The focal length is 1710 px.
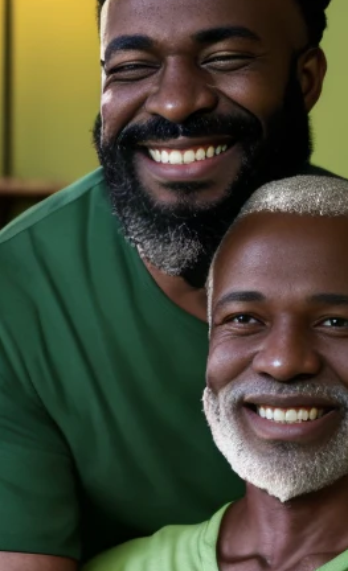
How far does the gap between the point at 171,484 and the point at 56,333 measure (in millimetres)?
204

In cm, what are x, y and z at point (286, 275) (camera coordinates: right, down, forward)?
(10, -1, 160)

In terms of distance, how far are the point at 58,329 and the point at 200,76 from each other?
1.04 ft

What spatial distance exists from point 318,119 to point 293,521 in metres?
2.24

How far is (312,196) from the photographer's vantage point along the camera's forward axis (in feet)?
5.40

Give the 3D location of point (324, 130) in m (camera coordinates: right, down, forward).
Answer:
(0.33, -0.34, 3.78)

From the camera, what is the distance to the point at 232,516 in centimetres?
171

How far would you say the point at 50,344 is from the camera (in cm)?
184

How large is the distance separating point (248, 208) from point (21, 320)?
30 centimetres

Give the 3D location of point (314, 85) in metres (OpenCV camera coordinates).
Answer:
(0.16, -0.22, 1.89)

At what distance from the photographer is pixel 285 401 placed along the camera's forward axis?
1578 mm

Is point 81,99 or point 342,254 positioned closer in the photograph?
point 342,254

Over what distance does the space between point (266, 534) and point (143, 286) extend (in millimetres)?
344

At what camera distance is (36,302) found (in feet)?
6.07

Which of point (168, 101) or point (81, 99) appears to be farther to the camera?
point (81, 99)

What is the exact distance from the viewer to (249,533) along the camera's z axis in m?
1.67

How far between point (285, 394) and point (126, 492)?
0.33 metres

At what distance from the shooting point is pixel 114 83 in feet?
5.87

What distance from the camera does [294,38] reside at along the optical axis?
1823 millimetres

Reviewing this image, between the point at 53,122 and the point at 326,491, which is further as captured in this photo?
the point at 53,122

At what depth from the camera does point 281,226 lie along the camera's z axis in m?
1.62
